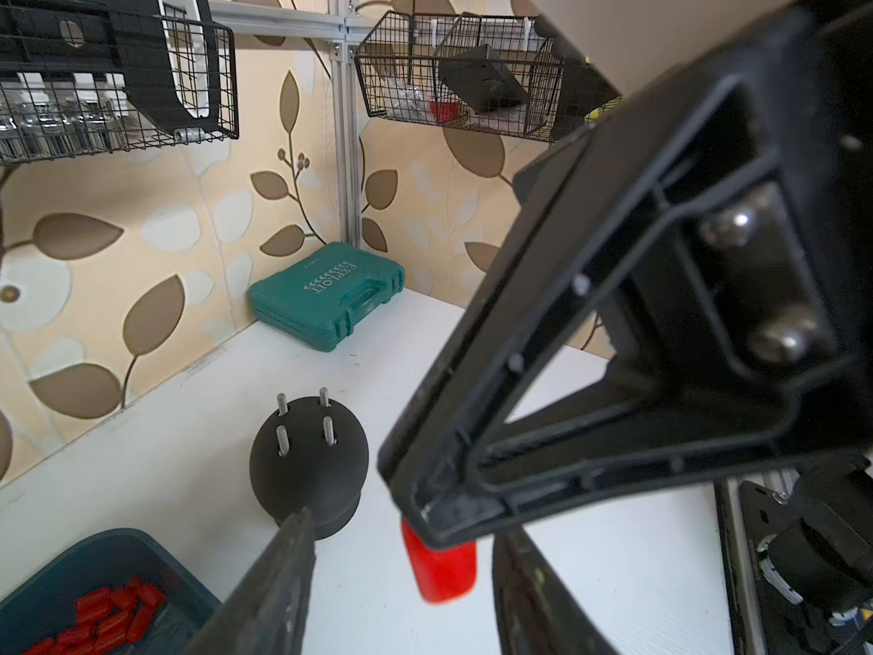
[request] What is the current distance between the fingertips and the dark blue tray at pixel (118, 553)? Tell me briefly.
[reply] Estimated at 0.363 m.
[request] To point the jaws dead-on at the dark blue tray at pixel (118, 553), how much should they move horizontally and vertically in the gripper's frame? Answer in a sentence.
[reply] The gripper should go 0.250 m to the left and 0.223 m down.
